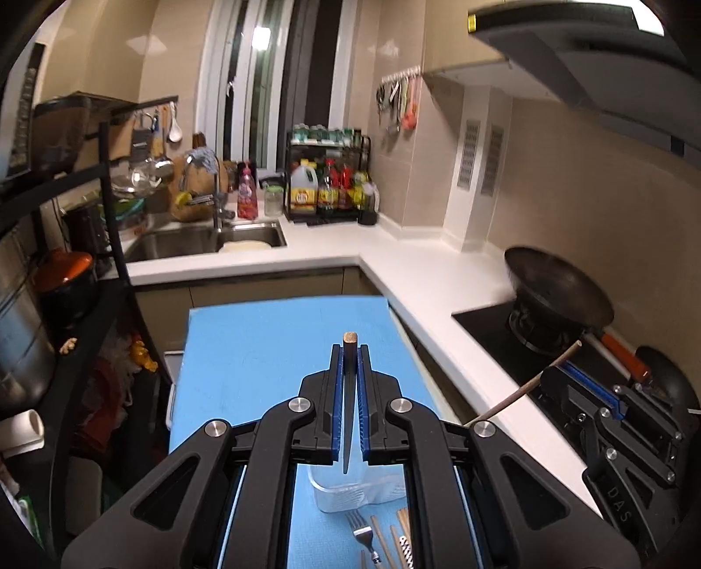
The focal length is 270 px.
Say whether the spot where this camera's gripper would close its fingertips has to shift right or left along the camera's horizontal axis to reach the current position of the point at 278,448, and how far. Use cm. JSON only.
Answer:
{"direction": "left", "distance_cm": 1.9}

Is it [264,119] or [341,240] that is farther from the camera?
[264,119]

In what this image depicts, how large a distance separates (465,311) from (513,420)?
1.119 feet

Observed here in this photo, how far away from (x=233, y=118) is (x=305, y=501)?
1506 mm

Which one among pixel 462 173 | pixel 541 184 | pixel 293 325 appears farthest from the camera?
pixel 462 173

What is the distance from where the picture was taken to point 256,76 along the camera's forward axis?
1.006 m

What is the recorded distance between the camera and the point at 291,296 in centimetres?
91.7

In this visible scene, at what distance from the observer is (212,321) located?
621mm

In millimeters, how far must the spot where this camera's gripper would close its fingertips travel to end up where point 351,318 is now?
547

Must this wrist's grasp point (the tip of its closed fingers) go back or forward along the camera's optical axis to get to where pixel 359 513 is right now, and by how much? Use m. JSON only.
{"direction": "forward", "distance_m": 0.155}

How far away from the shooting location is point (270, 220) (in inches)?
47.83

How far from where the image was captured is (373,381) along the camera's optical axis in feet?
0.307

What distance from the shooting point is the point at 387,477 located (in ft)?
0.758

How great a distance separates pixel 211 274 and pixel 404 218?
2.475 ft

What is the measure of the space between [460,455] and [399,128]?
1143mm

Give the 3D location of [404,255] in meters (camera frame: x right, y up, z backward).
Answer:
(0.192, 0.108, -0.966)

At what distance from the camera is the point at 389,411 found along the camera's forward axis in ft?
0.242

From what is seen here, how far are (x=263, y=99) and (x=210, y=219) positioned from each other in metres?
0.679

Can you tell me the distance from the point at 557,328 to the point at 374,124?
45.33 inches

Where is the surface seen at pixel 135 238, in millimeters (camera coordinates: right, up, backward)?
(-973, 209, -917)

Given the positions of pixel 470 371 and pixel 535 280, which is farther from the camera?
pixel 535 280

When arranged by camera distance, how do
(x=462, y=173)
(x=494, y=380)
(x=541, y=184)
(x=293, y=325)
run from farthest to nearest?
(x=462, y=173) → (x=541, y=184) → (x=293, y=325) → (x=494, y=380)

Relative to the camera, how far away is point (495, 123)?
0.801 meters

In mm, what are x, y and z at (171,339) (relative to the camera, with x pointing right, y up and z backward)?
(-668, -203, -831)

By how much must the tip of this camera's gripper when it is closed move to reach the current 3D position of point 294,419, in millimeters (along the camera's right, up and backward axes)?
(-16, -4, 61)

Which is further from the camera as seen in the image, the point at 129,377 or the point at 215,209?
the point at 215,209

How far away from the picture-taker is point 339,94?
1.166 m
